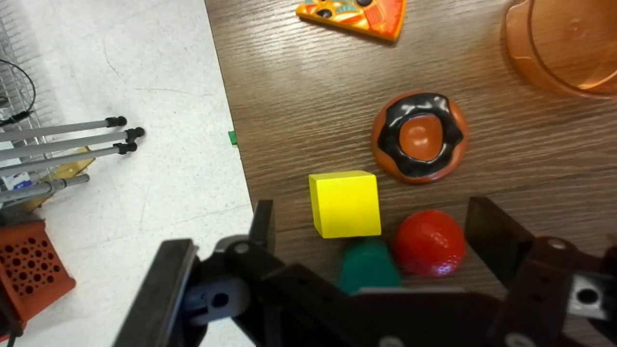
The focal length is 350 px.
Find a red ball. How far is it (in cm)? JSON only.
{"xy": [430, 243], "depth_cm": 21.7}
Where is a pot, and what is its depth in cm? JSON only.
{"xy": [517, 36], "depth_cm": 19.0}
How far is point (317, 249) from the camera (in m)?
0.266
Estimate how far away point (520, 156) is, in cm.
23.4
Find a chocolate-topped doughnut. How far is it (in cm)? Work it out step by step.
Pixel: (420, 137)
Endpoints: (371, 137), (468, 137)
Apparent span = 468 − 371 = 97 px
Actual span ≈ 5.8 cm
Distance from the camera = focal length × actual span / apparent span = 350 × 5.8 / 97 = 20.9 cm
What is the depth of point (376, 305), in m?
0.087
